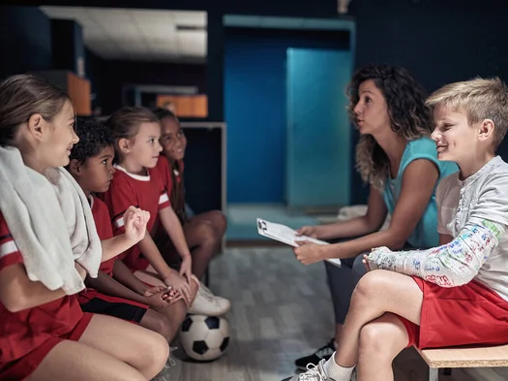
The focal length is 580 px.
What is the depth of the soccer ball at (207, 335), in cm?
214.1
